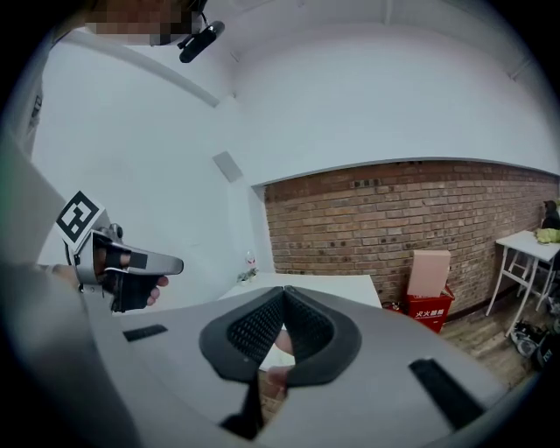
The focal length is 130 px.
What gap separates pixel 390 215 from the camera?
76.6 cm

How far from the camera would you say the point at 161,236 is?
0.50 metres

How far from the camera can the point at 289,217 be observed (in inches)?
41.20

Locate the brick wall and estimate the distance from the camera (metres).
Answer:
[394,218], 0.757 metres

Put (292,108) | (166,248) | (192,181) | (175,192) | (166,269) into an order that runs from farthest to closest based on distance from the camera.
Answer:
1. (292,108)
2. (192,181)
3. (175,192)
4. (166,248)
5. (166,269)

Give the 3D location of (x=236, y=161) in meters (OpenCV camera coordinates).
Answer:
(-0.322, -0.440, 0.871)

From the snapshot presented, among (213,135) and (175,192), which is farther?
(213,135)

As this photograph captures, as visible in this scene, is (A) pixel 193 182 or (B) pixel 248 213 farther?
(B) pixel 248 213

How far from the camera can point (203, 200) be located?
751 millimetres

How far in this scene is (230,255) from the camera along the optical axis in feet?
2.92

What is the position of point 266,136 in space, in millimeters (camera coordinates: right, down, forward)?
(-115, -655, 892)

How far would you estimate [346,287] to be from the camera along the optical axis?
24.27 inches

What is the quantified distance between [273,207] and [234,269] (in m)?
0.57

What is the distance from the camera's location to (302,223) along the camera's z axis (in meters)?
1.01

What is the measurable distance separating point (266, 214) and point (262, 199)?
0.14 m

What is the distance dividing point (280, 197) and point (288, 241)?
0.37m

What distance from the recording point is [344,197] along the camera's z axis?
87.7 centimetres

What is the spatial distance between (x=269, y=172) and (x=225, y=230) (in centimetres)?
51.4
